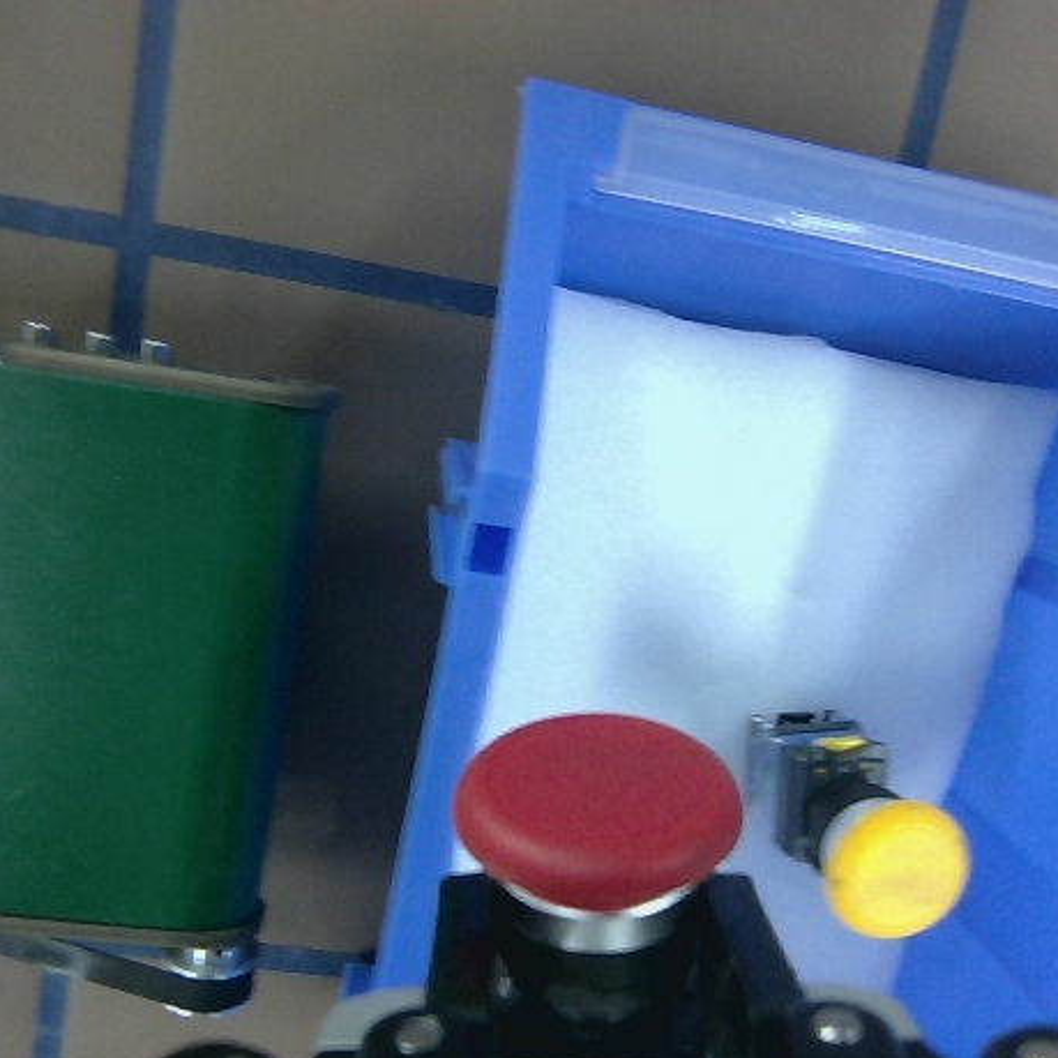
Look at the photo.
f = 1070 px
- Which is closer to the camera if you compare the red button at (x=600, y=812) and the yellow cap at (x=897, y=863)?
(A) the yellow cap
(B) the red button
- B
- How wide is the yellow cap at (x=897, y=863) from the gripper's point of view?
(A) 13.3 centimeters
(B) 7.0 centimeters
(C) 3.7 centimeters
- C
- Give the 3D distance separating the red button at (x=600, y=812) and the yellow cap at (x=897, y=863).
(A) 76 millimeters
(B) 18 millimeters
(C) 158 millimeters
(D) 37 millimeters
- C
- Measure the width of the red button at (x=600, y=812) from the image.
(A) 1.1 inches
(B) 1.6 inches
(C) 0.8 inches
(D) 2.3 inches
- B
